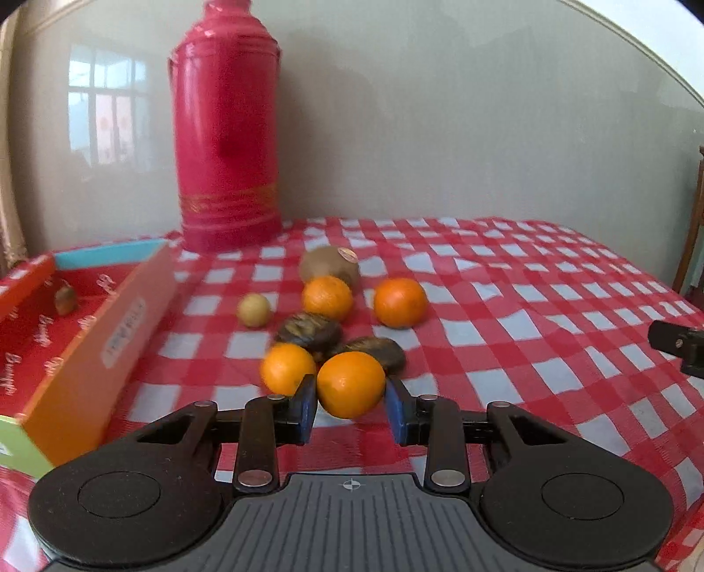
**Question:** Tell me the distance from the viewpoint to the small yellowish fruit at pixel <254, 309>. [millimeters]
**Answer:** 242 millimetres

**Question:** The tall red thermos at pixel <225, 127> is further than the spot at <532, 397> by how much in millimeters?
**Answer:** 121 millimetres

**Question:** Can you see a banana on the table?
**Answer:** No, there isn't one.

**Question:** Camera distance of the spot at <464, 196> in millimeters?
**Answer:** 546 millimetres

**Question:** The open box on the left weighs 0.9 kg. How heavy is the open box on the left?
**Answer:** The open box on the left weighs 0.9 kg.

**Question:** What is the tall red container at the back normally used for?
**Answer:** Keeping drinks hot or cold.

**Question:** What's the distance from my viewpoint to the shallow colourful box at pixel <101, 335> in millimeters?
**Answer:** 157 millimetres

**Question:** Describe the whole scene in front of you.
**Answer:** A table with a red-and-white checked cloth holds a loose group of round orange fruits, two dark roundish items, a brownish one and a small yellowish one. A colourful open box is on the left and a tall red flask stands at the back near a pale, shiny wall. Two black gripper fingers reach in from the bottom, with an orange fruit at their tips.

